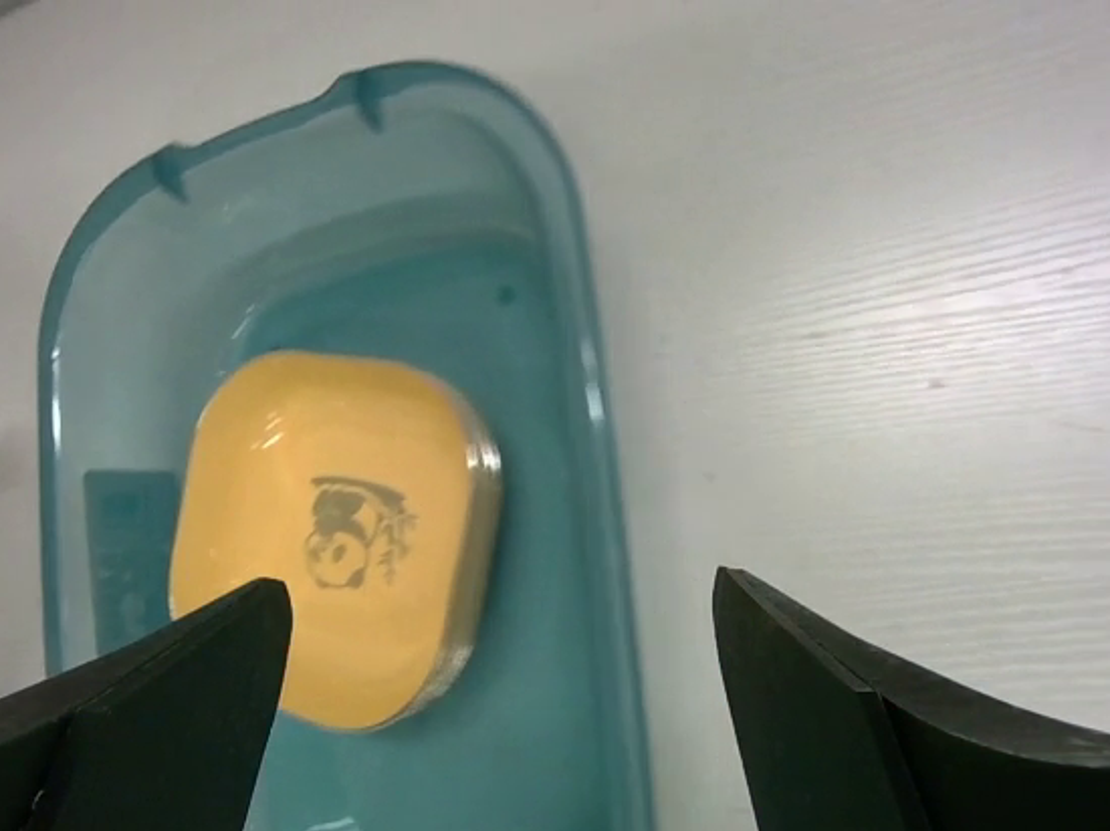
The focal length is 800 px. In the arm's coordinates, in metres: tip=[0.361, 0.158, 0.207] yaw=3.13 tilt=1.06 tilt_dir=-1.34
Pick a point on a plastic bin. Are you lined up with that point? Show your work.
Plastic bin: at (485, 807)
Going straight down, the gripper lands at: (698, 595)
Gap right in the image ~ -0.095 m
Gap up in the image ~ -0.088 m
Image right, in the arm's axes = (cos(yaw), sin(yaw)) = (cos(3.13), sin(3.13)) = (-1.000, 0.012)
Image up, in the arm's axes = (-sin(yaw), cos(yaw)) = (-0.012, -1.000)
Move = gap right * image right + gap up * image up = -0.095 * (-1.000, 0.012) + (-0.088) * (-0.012, -1.000) = (0.096, 0.087) m
Goal = tip + move = (0.361, 0.158) + (0.096, 0.087) = (0.457, 0.245) m
Distance to move = sqrt(0.096**2 + 0.087**2) = 0.130 m
Lined up (within 0.02 m)? 0.130 >= 0.02, so no
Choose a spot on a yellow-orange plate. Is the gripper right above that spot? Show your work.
Yellow-orange plate: at (323, 535)
Going straight down, the gripper lands at: (698, 595)
Gap right in the image ~ -0.161 m
Gap up in the image ~ 0.028 m
Image right, in the arm's axes = (cos(yaw), sin(yaw)) = (cos(3.13), sin(3.13)) = (-1.000, 0.012)
Image up, in the arm's axes = (-sin(yaw), cos(yaw)) = (-0.012, -1.000)
Move = gap right * image right + gap up * image up = -0.161 * (-1.000, 0.012) + 0.028 * (-0.012, -1.000) = (0.161, -0.030) m
Goal = tip + move = (0.361, 0.158) + (0.161, -0.030) = (0.522, 0.128) m
Distance to move = sqrt(0.161**2 + (-0.030)**2) = 0.164 m
Lined up (within 0.02 m)? 0.164 >= 0.02, so no
